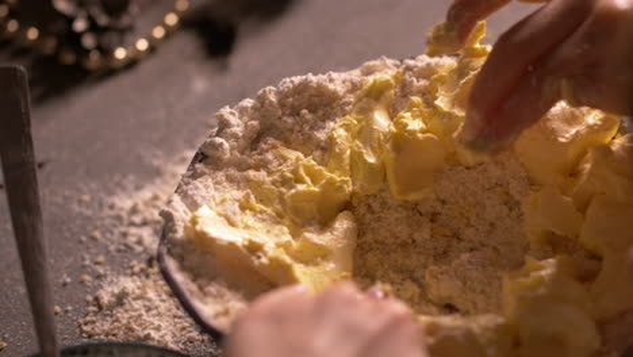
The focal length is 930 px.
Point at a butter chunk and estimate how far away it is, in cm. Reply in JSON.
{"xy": [282, 249], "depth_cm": 36.4}
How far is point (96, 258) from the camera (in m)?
0.498
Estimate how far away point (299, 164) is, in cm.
39.7
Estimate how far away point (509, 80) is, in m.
0.359
